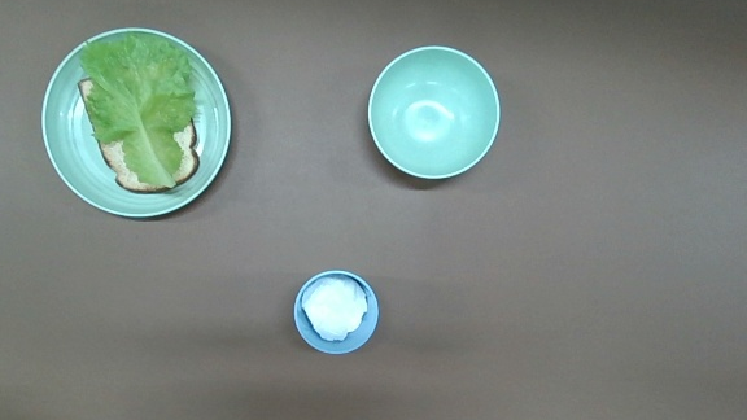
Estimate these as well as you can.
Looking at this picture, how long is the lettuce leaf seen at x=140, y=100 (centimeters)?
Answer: I make the lettuce leaf seen at x=140, y=100 about 16.2 cm.
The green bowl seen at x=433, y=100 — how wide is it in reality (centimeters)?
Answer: 13.5 cm, roughly.
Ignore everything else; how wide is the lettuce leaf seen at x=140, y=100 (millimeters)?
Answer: About 112 mm.
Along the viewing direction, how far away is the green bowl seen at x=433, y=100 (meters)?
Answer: 0.550 m from the camera.
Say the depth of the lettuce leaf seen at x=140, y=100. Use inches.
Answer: It's about 20.5 in away.
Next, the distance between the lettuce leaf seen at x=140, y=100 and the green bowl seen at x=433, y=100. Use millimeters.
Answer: Best guess: 312 mm.
